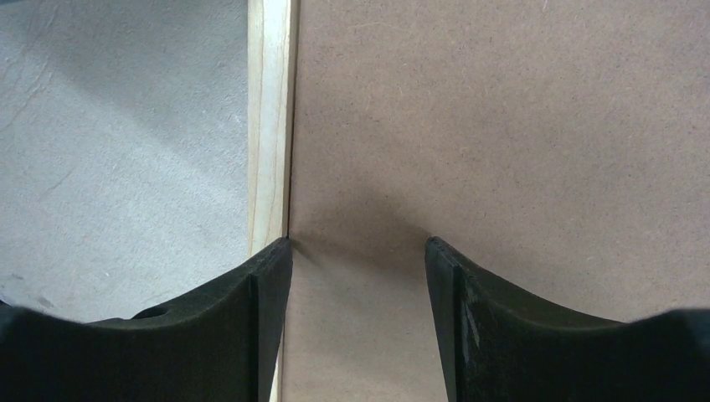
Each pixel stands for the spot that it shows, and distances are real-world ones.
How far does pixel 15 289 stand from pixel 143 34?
0.174 metres

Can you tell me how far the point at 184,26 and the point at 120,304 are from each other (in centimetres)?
15.2

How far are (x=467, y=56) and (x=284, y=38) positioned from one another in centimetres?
6.7

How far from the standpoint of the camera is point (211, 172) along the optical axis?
0.524 ft

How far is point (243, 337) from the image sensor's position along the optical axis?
0.287 feet

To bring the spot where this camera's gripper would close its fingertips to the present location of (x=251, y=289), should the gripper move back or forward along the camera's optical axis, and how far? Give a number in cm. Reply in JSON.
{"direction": "back", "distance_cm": 5.4}

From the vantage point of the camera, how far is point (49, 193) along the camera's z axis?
177 mm

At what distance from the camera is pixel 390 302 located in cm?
16.9

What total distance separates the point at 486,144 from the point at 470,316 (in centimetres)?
7.3

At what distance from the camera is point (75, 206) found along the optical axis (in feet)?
0.582

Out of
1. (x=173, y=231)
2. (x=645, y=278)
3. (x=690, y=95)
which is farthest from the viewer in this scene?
(x=173, y=231)

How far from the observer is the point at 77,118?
0.523 ft

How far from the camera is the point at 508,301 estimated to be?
8.2 cm

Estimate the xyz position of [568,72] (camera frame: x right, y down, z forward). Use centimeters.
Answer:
(7.1, -4.6, 12.4)

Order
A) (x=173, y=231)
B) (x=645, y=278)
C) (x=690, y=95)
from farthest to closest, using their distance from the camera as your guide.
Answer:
(x=173, y=231), (x=645, y=278), (x=690, y=95)

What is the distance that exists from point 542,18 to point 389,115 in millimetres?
60

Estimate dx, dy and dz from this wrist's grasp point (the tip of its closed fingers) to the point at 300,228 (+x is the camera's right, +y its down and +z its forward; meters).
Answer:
(-0.026, -0.006, 0.013)

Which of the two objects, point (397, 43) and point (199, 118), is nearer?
point (397, 43)

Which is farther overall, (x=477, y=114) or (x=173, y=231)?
(x=173, y=231)

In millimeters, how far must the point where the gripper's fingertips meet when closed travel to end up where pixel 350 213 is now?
14

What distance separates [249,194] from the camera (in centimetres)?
16.0

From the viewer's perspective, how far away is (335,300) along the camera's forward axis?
0.173 meters

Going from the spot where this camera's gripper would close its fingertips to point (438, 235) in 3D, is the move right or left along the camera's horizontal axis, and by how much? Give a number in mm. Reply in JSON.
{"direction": "right", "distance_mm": 34}

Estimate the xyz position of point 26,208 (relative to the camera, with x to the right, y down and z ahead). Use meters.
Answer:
(-0.170, 0.000, 0.182)

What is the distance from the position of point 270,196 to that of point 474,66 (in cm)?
9.6

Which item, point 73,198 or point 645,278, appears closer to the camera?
point 645,278

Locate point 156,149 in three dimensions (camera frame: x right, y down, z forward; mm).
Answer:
(-90, -25, 159)
